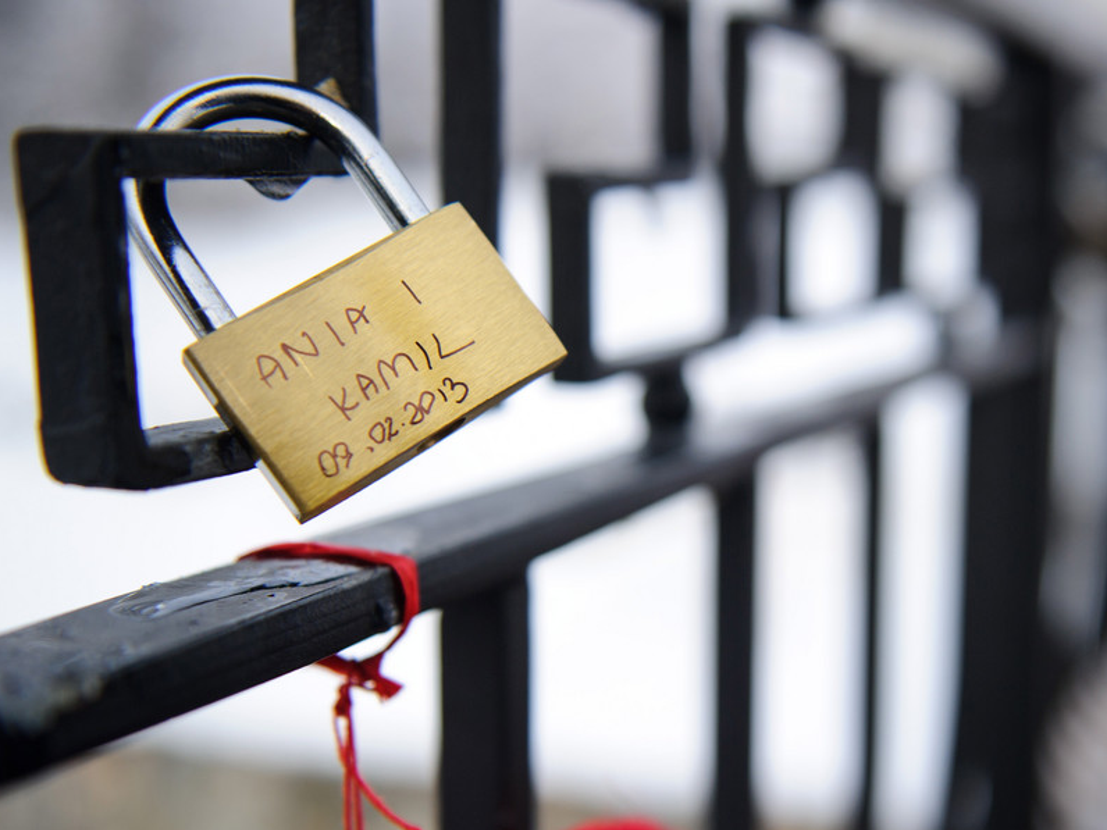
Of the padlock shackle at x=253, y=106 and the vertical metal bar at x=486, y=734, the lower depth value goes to the padlock shackle.
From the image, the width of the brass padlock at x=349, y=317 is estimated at 4.7 cm.
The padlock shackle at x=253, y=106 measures 3.9 cm across.
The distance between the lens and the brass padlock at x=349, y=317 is 25.0 cm.
